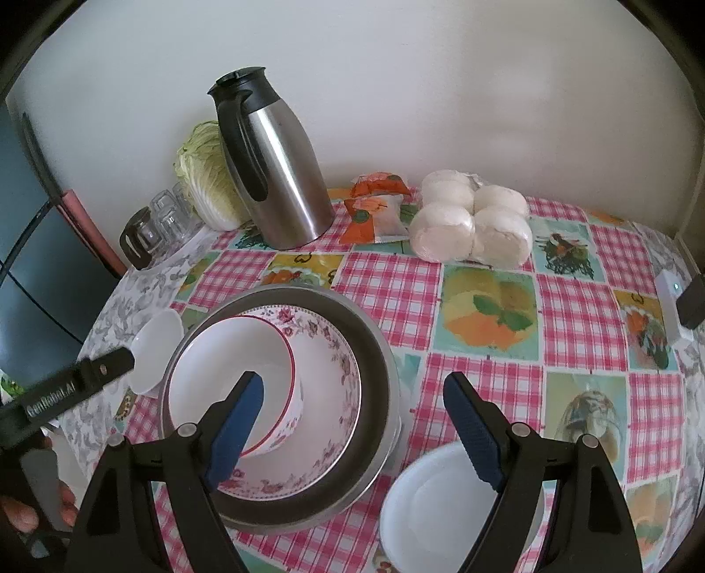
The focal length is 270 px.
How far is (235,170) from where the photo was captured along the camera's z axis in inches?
12.26

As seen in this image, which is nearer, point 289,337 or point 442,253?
point 289,337

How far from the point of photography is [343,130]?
1.346ft

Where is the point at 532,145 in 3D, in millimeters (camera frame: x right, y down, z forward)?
(299, -259, 314)

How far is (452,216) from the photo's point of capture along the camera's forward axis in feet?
0.864

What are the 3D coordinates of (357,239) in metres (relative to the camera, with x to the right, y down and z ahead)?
(0.008, -0.082, 0.344)

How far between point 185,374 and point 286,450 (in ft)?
0.352

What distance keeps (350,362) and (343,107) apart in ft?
1.356

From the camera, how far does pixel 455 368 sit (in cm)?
24.0

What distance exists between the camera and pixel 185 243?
49.1cm

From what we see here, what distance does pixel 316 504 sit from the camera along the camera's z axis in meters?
0.148

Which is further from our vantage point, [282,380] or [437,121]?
[437,121]

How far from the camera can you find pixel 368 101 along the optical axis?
35.5cm

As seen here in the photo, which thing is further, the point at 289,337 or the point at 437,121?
the point at 437,121

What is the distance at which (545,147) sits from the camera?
1.001ft

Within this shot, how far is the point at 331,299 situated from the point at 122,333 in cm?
46.1

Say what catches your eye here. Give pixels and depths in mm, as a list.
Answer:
- white dish (434, 506): 151 mm

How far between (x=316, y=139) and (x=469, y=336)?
42.6 centimetres
